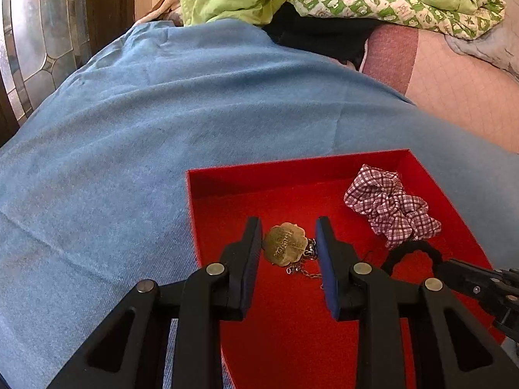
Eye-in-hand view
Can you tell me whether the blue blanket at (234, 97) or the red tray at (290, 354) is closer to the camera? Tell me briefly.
The red tray, by the look of it.
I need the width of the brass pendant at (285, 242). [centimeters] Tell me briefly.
Somewhere near 2.2 cm.
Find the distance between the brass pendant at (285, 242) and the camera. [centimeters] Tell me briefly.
11.6 cm, roughly.
